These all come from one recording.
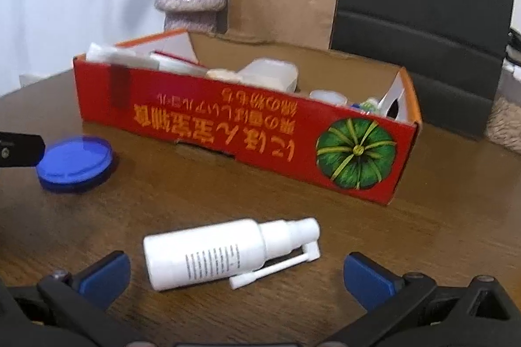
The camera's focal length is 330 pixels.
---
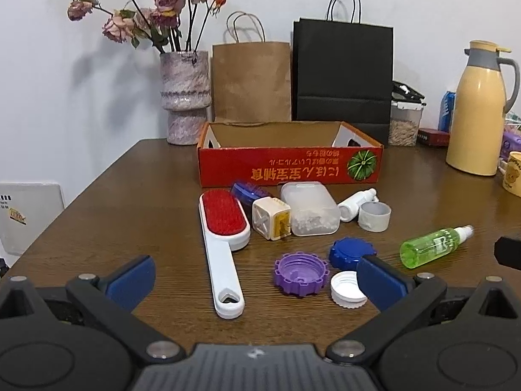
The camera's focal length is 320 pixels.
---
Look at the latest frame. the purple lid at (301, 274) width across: 2.2 inches
